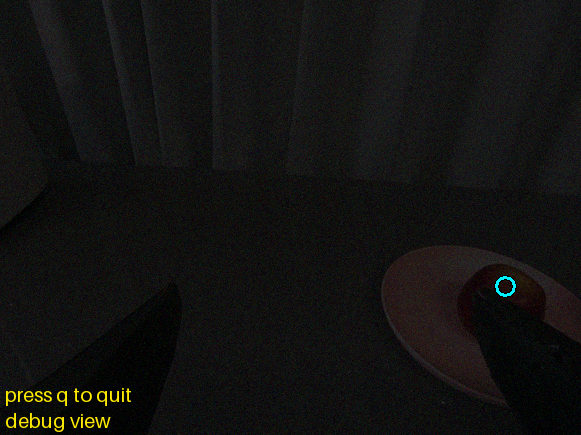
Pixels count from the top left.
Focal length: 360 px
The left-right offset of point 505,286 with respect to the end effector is 21 centimetres right.
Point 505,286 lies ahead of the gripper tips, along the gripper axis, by 20 centimetres.
